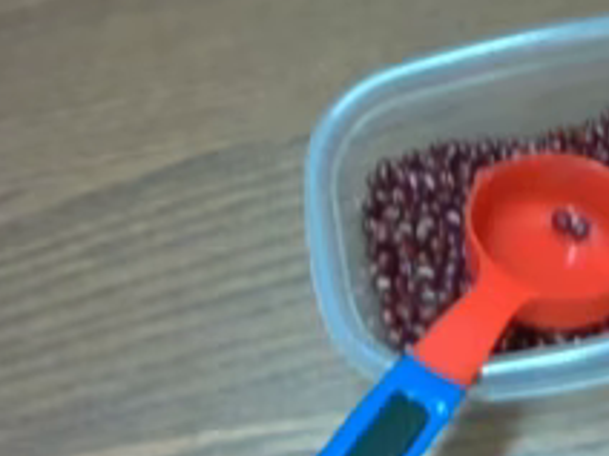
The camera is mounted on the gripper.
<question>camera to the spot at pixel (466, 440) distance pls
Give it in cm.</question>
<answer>roughly 34.1 cm</answer>
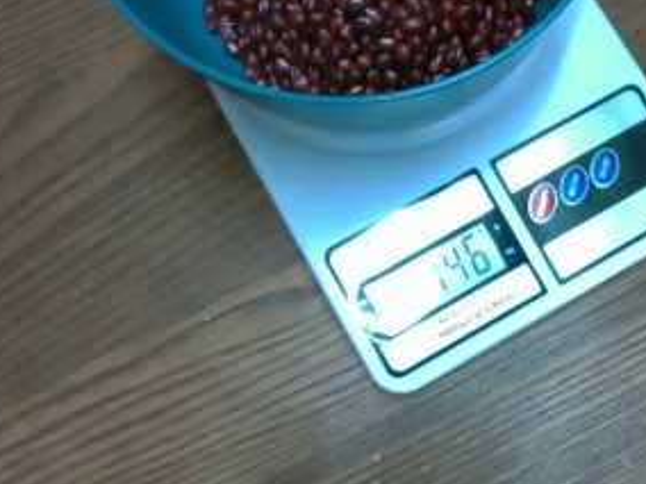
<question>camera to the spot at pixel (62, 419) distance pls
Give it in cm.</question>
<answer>roughly 31.2 cm</answer>
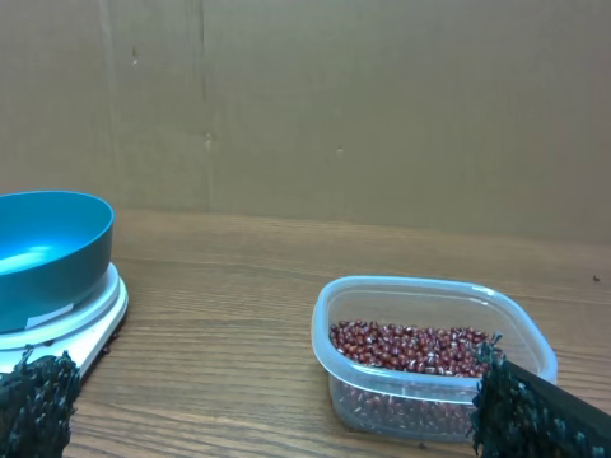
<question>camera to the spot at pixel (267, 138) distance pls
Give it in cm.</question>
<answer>roughly 58.9 cm</answer>
